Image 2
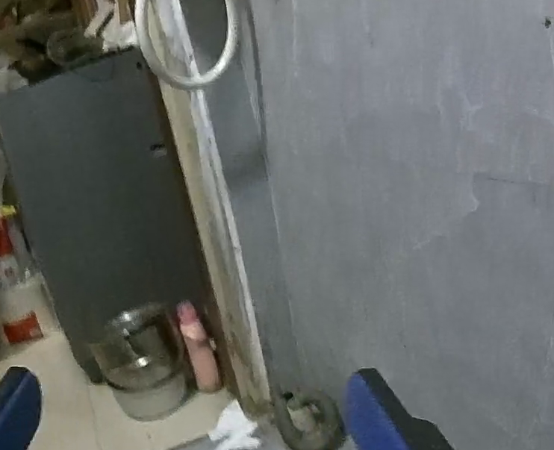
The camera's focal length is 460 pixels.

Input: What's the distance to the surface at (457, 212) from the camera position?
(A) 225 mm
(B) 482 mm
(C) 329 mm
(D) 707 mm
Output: B
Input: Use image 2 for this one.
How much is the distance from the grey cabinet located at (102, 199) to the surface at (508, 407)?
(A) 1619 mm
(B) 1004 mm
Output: B
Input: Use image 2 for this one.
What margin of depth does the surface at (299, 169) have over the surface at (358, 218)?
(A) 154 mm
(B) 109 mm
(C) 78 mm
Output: B
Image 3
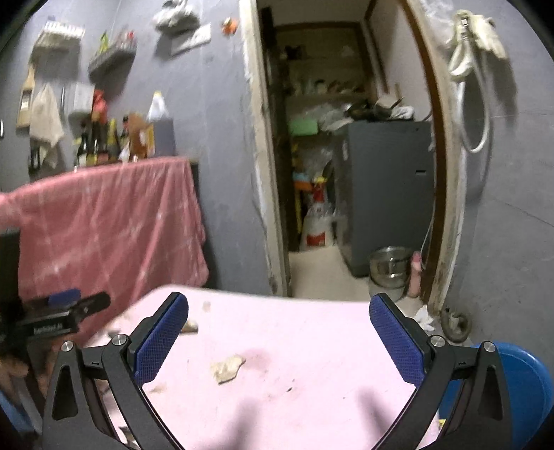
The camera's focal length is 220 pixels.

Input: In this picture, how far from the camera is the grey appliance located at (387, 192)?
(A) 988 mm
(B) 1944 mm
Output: A
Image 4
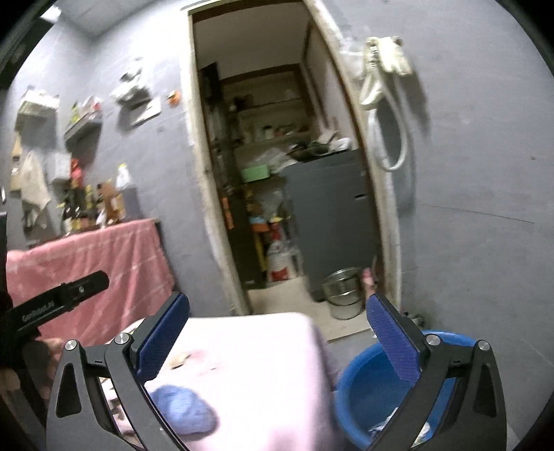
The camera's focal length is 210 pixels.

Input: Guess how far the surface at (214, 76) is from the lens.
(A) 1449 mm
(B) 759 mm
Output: A
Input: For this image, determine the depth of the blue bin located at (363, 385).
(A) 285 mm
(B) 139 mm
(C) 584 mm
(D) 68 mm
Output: A
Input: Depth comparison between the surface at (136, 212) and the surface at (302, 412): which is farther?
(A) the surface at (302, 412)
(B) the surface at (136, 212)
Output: B
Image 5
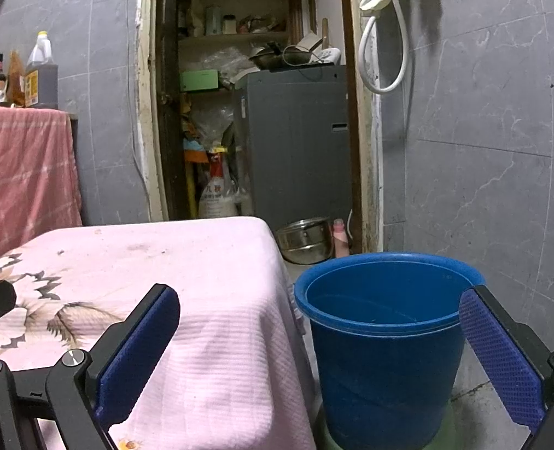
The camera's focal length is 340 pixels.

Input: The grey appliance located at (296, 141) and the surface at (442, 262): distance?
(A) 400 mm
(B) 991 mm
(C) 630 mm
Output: B
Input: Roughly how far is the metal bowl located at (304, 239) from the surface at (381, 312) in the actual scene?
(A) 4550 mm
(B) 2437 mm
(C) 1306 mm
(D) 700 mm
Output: D
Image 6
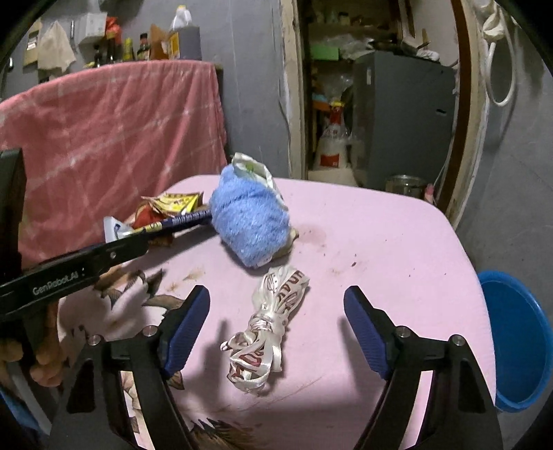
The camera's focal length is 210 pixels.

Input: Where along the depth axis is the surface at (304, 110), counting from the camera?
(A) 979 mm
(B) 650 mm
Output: B
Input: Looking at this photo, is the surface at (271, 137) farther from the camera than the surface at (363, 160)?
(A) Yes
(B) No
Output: B
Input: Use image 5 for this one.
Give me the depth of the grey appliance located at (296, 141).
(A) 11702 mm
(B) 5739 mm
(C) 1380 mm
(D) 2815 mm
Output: C
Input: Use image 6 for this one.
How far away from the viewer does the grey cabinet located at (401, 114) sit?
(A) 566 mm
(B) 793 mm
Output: B
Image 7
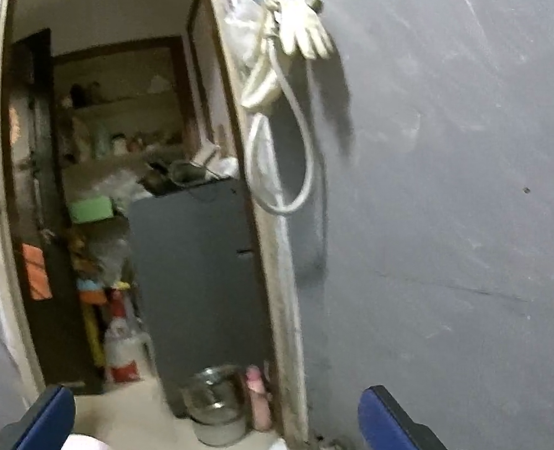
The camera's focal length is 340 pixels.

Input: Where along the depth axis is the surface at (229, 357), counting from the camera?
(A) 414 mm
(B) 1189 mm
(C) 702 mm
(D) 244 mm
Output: B
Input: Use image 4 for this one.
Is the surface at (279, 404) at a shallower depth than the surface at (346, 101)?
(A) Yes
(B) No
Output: A
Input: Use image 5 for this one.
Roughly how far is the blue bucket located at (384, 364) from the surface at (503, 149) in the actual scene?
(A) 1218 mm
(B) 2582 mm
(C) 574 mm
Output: C
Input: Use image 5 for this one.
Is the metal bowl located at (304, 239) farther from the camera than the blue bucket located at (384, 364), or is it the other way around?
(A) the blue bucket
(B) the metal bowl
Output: B
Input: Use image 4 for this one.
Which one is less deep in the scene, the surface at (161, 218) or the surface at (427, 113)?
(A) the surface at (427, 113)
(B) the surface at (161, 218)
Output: A
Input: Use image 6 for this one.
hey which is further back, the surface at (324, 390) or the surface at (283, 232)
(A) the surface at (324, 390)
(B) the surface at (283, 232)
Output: B
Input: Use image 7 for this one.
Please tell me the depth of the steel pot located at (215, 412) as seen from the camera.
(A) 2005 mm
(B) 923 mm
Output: B
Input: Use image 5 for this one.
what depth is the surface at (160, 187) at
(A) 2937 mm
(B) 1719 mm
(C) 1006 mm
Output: C
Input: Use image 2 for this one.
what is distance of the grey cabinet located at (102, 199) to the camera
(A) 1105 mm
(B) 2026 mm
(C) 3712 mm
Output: A
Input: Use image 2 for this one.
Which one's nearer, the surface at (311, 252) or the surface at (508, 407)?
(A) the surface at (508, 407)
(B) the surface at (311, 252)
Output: A
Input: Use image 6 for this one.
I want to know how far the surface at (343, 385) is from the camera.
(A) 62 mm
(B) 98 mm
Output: B
